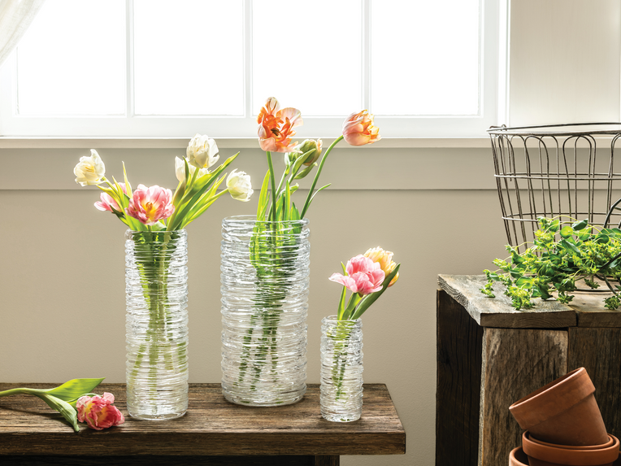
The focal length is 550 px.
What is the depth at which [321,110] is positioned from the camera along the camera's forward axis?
140cm

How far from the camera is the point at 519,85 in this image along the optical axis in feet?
4.27

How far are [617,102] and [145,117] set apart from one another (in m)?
1.15

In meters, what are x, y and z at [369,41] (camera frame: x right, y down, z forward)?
(0.15, -0.48, 1.37)

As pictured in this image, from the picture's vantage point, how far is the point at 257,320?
0.99 m

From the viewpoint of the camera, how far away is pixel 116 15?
1380mm

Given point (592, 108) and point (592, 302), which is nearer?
point (592, 302)

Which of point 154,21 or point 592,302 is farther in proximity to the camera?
point 154,21

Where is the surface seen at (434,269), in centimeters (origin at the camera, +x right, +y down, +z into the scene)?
(30, 9, 132)

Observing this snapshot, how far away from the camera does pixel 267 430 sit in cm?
90

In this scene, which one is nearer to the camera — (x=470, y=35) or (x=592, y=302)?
(x=592, y=302)

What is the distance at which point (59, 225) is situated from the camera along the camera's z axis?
130cm

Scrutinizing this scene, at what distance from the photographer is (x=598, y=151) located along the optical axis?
1.29 metres

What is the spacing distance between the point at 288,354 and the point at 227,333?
121mm

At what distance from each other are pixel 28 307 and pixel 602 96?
1.46 m

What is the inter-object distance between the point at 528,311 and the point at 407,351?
53 cm

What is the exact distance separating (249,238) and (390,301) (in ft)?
1.55

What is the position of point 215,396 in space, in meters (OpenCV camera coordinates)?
(-0.19, 0.32, 1.07)

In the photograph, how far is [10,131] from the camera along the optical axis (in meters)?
1.38

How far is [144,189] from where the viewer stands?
902 mm

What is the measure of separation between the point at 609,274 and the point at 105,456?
3.25 feet
